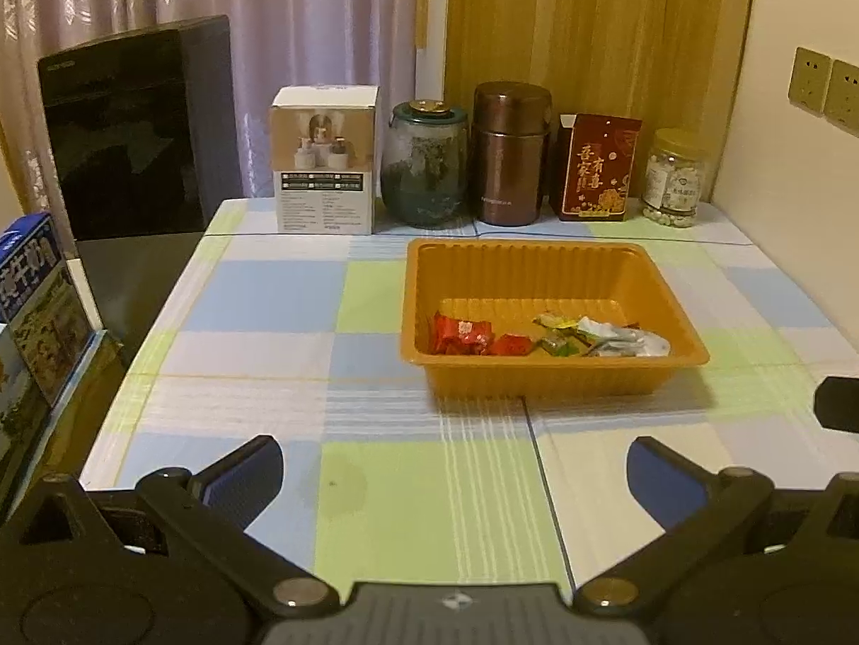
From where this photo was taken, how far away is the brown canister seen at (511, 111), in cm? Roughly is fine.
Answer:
67 cm
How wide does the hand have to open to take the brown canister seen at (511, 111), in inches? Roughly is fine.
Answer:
4 in
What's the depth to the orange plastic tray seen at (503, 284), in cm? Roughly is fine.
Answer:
60 cm
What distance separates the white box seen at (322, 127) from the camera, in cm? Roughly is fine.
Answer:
62 cm
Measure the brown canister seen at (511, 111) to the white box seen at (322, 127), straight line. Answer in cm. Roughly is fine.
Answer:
25 cm
